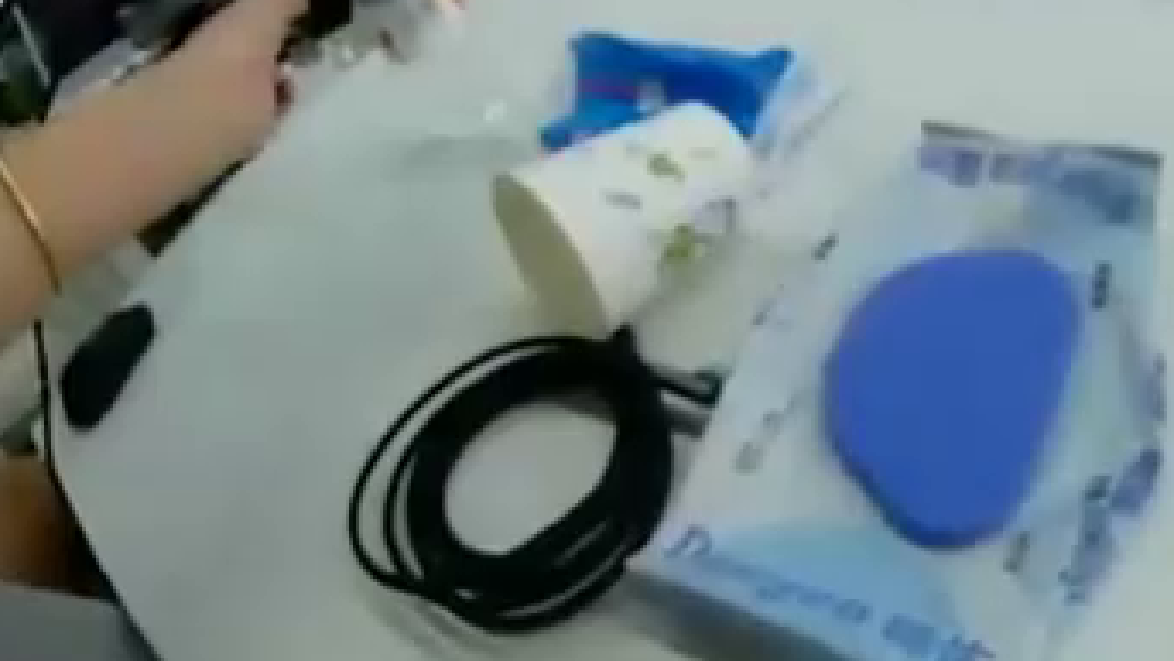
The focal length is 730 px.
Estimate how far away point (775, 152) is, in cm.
30.7
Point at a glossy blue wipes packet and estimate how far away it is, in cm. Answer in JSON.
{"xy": [939, 426], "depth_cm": 19.5}
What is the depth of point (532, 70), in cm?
44.9
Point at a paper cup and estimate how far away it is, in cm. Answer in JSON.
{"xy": [621, 214], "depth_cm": 23.1}
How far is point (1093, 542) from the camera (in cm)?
16.3
